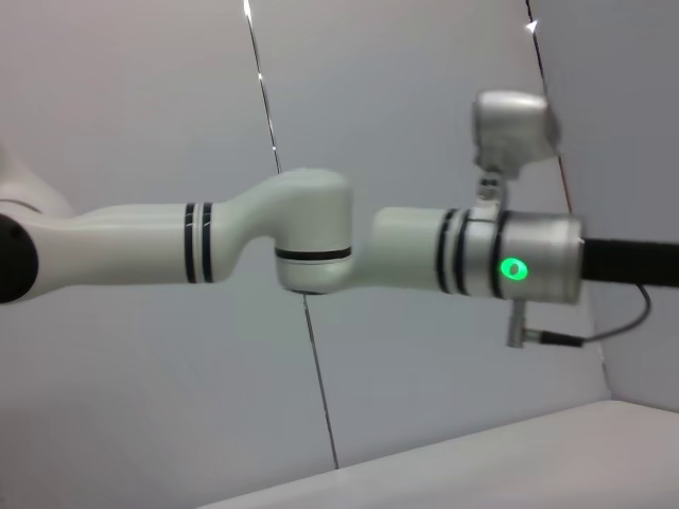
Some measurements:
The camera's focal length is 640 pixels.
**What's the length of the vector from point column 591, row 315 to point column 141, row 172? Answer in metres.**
About 0.655 metres apart.

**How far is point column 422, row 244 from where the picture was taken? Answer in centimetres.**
The camera is 45.9 centimetres from point column 422, row 244.

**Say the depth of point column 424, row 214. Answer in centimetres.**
Around 47.3 centimetres.

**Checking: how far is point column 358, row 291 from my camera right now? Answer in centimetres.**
Its depth is about 88.0 centimetres.

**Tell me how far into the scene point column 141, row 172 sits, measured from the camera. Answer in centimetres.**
It's 82.6 centimetres away.

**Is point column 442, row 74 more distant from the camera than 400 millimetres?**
yes

